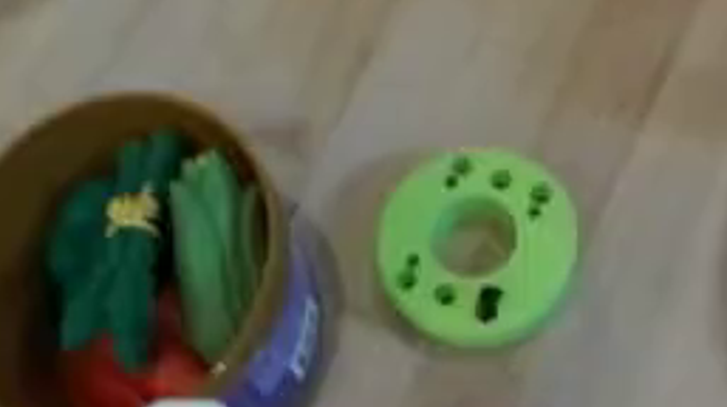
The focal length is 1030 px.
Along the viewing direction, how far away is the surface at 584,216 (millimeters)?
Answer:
470 mm.
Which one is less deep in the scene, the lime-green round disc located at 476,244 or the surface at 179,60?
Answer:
The lime-green round disc located at 476,244 is closer.
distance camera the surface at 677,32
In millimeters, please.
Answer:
It's roughly 508 mm from the lens.
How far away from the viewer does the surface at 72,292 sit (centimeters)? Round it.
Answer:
The depth is 42 cm.
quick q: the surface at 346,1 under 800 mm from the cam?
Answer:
yep
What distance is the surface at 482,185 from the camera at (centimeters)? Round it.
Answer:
Depth: 46 cm.
